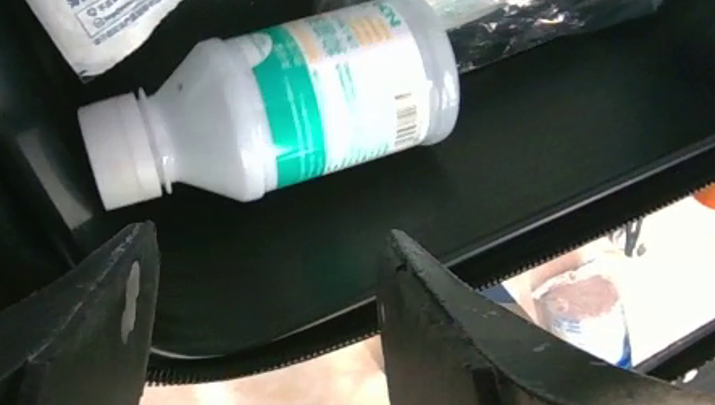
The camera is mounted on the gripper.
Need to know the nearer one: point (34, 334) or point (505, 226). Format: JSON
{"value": "point (34, 334)"}
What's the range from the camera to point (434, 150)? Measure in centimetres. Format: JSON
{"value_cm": 21.3}
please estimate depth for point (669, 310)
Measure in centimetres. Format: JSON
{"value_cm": 41.7}
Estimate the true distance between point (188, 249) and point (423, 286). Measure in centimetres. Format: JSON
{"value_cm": 10.0}
